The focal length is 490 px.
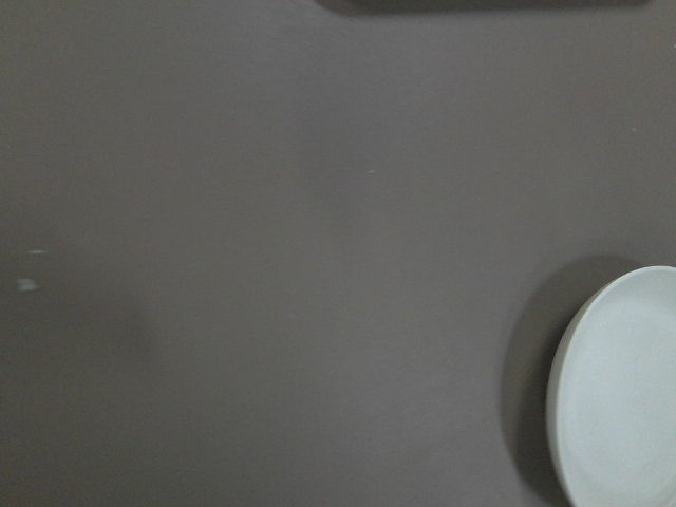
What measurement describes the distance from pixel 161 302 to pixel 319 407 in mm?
103

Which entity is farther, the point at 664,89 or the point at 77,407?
the point at 664,89

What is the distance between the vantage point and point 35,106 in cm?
22.5

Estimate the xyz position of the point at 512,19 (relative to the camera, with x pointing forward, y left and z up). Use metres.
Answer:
(0.331, -0.118, 0.160)

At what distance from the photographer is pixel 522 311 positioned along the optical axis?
329 mm

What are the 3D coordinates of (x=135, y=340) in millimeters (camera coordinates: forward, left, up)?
(239, 99, -41)

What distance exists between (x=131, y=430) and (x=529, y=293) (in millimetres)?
255

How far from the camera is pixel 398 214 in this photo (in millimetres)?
295

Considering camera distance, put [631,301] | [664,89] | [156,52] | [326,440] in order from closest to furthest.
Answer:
[156,52] → [326,440] → [631,301] → [664,89]

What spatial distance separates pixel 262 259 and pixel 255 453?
0.103 m

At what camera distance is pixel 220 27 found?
10.14 inches

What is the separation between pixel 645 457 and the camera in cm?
36.6

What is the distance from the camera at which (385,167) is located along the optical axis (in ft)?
0.960

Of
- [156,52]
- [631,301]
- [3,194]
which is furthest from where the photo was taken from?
[631,301]

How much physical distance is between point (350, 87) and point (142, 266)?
152mm

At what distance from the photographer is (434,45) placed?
0.307m

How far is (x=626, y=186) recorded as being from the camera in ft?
1.211

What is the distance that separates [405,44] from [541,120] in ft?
0.369

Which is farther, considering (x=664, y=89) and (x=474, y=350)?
(x=664, y=89)

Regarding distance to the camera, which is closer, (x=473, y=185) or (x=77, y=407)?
(x=77, y=407)

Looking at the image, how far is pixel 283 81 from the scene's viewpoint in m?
0.270

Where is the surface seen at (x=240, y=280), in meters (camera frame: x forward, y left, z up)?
(0.259, 0.052, -0.013)
